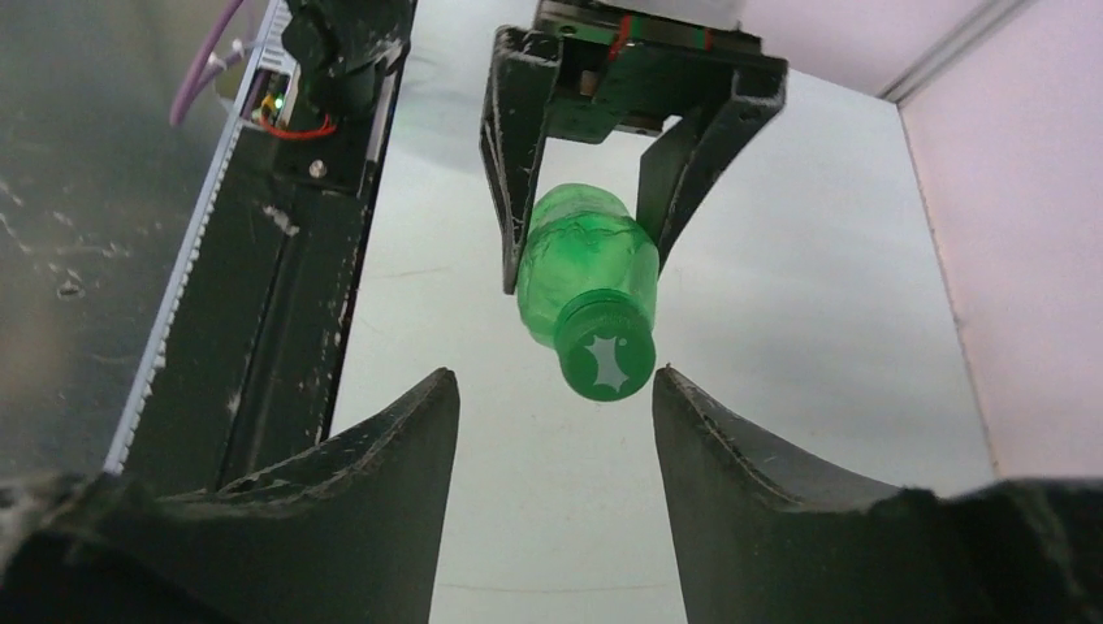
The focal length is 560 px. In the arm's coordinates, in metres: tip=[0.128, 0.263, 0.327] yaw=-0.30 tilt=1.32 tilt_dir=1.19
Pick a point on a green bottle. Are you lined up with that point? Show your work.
Green bottle: at (587, 273)
Where the gripper would land, going straight down: (426, 501)
Error right in the picture ≈ 0.021 m
Error up in the picture ≈ 0.048 m
Picture right, in the arm's axes = (cos(yaw), sin(yaw)) = (cos(-0.30), sin(-0.30)) = (0.955, -0.296)
Picture up, in the arm's axes = (-sin(yaw), cos(yaw)) = (0.296, 0.955)
Move = error right · picture right + error up · picture up = 0.021 · (0.955, -0.296) + 0.048 · (0.296, 0.955) = (0.034, 0.040) m
New position = tip + move = (0.128, 0.263) + (0.034, 0.040) = (0.162, 0.303) m
Distance to move = √(0.034² + 0.040²) = 0.052 m
Lined up (within 0.02 m)? 0.052 ≥ 0.02, so no
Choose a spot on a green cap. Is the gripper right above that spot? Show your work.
Green cap: at (602, 334)
Where the gripper would land, going straight down: (426, 501)
Error right in the picture ≈ 0.018 m
Error up in the picture ≈ 0.018 m
Picture right, in the arm's axes = (cos(yaw), sin(yaw)) = (cos(-0.30), sin(-0.30)) = (0.955, -0.296)
Picture up, in the arm's axes = (-sin(yaw), cos(yaw)) = (0.296, 0.955)
Move = error right · picture right + error up · picture up = 0.018 · (0.955, -0.296) + 0.018 · (0.296, 0.955) = (0.023, 0.012) m
New position = tip + move = (0.128, 0.263) + (0.023, 0.012) = (0.151, 0.275) m
Distance to move = √(0.023² + 0.012²) = 0.026 m
Lined up (within 0.02 m)? 0.026 ≥ 0.02, so no
